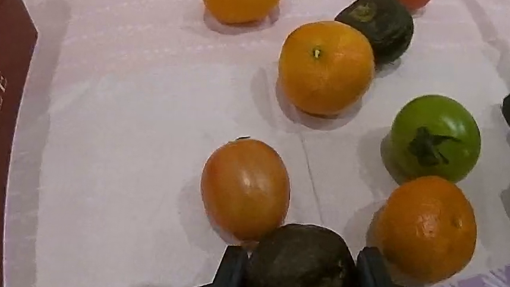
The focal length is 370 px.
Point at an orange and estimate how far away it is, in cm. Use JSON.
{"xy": [327, 60], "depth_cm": 13.5}
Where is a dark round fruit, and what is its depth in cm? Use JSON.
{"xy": [300, 283], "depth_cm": 10.2}
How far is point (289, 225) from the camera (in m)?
0.12
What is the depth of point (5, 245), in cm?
11.3
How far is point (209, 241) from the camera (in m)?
0.13
